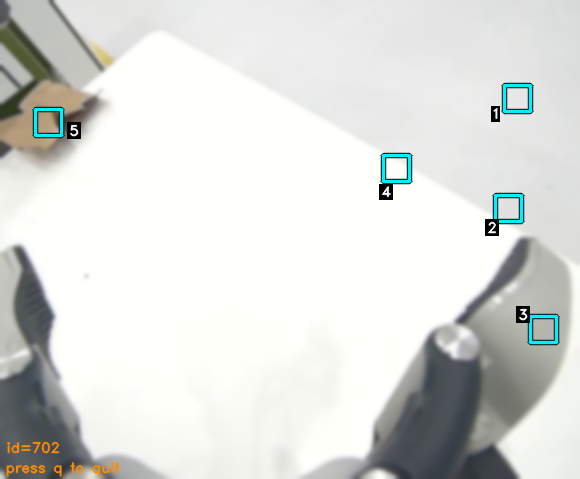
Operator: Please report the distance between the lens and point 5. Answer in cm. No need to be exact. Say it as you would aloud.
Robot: Fifty-eight centimetres.
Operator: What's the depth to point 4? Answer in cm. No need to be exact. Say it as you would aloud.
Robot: Thirty-six centimetres.
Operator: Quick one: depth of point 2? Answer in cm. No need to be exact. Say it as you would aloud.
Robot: Ninety-six centimetres.
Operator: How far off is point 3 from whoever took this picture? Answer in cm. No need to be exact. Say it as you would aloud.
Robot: Eight centimetres.
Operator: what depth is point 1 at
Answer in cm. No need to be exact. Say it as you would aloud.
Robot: One hundred eleven centimetres.
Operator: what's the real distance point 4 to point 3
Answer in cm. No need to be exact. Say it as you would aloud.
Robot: Thirty centimetres.
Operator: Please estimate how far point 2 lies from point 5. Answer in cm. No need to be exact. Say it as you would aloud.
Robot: Ninety-seven centimetres.
